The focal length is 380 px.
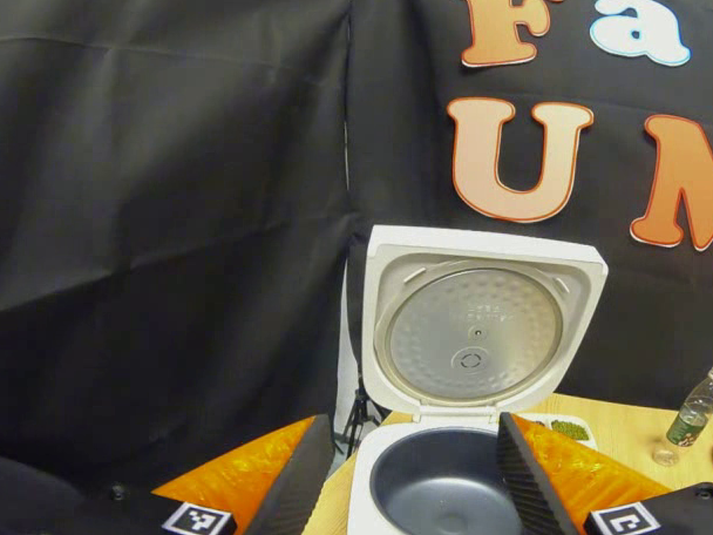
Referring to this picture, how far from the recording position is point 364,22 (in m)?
0.911

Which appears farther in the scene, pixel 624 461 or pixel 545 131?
pixel 545 131

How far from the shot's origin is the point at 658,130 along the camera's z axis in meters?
0.536

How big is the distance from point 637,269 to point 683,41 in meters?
0.622

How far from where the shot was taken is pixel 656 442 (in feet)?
1.569

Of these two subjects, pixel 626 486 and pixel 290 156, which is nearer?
pixel 626 486

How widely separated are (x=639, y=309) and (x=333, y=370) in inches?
36.71

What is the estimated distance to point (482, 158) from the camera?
837 mm

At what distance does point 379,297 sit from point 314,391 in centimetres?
88.3

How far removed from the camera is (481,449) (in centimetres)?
41.0

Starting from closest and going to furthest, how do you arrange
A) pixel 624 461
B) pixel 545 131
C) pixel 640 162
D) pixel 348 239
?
pixel 624 461, pixel 640 162, pixel 545 131, pixel 348 239

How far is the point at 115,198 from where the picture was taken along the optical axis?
0.485 meters

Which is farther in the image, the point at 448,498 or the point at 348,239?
the point at 348,239

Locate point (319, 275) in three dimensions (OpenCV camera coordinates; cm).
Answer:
(-10.3, 2.4, 103.3)

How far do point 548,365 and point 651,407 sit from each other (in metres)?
0.564

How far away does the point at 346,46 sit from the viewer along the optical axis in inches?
36.94

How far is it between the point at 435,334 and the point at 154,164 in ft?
1.724

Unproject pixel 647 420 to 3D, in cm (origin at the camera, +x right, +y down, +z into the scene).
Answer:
(60.7, 38.0, 55.8)

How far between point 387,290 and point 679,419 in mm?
565

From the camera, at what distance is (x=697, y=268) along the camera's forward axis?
1.758 ft

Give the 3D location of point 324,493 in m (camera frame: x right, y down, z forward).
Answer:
(-0.064, 0.394, 0.483)

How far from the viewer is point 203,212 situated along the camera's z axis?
658 mm

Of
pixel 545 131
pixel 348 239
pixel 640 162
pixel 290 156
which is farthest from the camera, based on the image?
pixel 348 239
